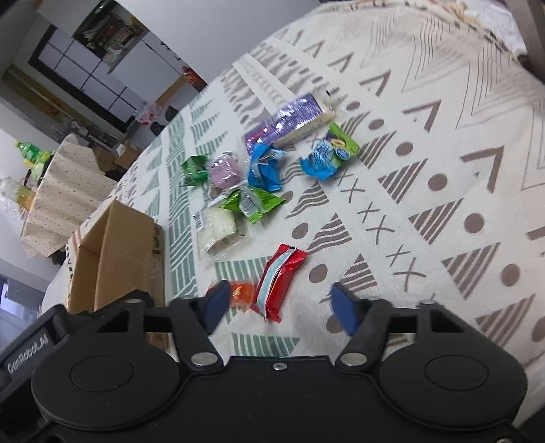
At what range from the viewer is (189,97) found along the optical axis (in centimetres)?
190.6

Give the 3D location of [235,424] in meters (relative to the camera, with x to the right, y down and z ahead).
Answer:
(-0.008, 0.038, 0.037)

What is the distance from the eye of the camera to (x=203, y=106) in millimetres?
503

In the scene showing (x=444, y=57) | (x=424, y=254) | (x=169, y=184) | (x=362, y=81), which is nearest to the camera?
(x=424, y=254)

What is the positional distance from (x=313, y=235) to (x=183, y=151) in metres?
0.36

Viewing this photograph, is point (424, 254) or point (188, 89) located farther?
point (188, 89)

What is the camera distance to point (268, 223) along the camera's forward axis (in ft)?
0.85

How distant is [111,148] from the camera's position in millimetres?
2633

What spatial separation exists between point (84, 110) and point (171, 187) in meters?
3.31

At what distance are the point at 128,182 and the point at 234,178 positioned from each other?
18.68 inches

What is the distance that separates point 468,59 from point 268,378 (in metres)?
0.31

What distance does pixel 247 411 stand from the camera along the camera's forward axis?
41 millimetres

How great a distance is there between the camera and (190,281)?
0.29 meters

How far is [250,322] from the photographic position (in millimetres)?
220

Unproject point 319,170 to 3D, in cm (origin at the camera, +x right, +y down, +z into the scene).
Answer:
(3.8, -5.1, 23.3)

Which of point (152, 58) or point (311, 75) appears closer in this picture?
point (311, 75)

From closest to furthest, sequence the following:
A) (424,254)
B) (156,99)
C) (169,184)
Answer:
(424,254)
(169,184)
(156,99)

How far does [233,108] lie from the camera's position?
1.355ft

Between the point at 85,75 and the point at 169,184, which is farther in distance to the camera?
the point at 85,75

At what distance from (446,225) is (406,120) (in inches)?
4.59

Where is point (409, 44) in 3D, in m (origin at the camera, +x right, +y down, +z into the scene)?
(0.160, -0.222, 0.223)

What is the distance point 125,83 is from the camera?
2006 millimetres

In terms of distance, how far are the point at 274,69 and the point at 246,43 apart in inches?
45.83
